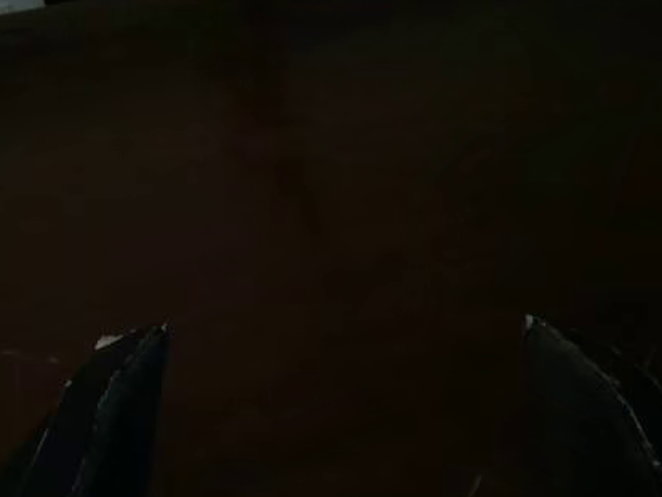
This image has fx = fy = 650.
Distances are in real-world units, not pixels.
* **the point at column 5, row 149 → the point at column 514, row 221 length:** 28.4 cm.
* **the point at column 160, row 227 → the point at column 626, row 432 length:** 25.9 cm.
* **the point at column 605, row 184 → the point at column 355, row 141 length:** 12.8 cm.
